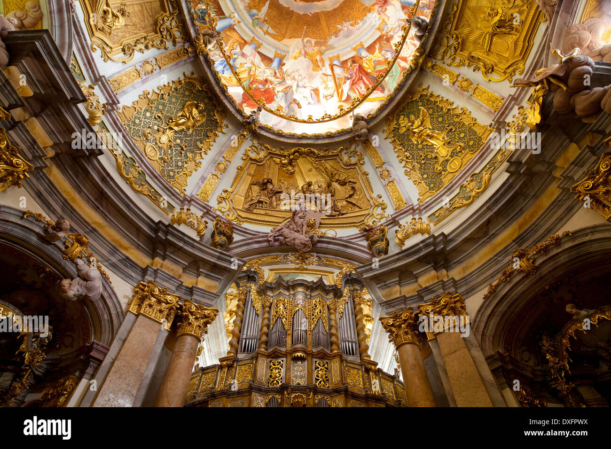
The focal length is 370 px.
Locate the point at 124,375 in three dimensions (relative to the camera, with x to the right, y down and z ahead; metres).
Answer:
(-3.05, 2.56, 6.27)

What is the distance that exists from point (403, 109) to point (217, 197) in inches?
281

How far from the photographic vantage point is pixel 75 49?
8.46 m

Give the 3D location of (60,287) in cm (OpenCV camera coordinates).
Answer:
(-417, 108, 632)

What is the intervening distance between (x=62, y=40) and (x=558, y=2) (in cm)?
995

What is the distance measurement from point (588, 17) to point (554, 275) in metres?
4.96

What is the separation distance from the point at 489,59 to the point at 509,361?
819 cm

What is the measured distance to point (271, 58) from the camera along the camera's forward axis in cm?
1562

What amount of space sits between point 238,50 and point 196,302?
10868mm

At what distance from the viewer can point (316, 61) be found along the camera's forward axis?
15992 mm

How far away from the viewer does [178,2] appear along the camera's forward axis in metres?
11.7

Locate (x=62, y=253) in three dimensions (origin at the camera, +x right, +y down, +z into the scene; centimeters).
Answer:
(-425, 51, 650)

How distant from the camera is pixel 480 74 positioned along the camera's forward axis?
1070 centimetres

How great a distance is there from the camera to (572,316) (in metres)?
6.77

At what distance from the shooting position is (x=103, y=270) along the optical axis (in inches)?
285

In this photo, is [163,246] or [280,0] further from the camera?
[280,0]

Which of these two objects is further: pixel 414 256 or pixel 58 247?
pixel 414 256

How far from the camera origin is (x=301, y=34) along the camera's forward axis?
16.2 metres

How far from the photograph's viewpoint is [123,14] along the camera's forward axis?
10195mm

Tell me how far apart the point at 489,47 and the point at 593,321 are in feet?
25.4
